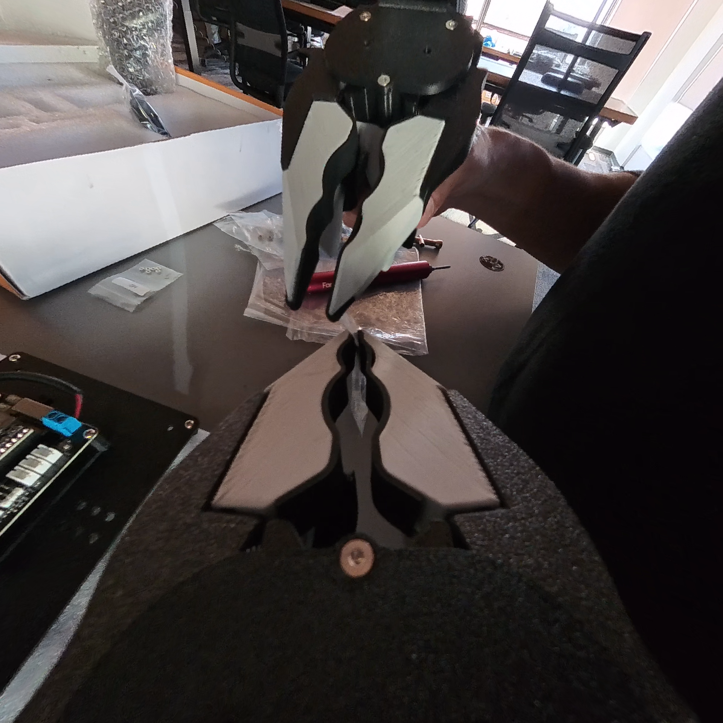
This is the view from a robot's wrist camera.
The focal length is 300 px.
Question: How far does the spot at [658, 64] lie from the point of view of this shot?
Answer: ~146.0 in

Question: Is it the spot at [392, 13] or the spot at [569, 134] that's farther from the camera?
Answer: the spot at [569, 134]

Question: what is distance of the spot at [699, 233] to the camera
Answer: ~5.2 in

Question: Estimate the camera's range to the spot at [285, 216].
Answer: ~5.6 in

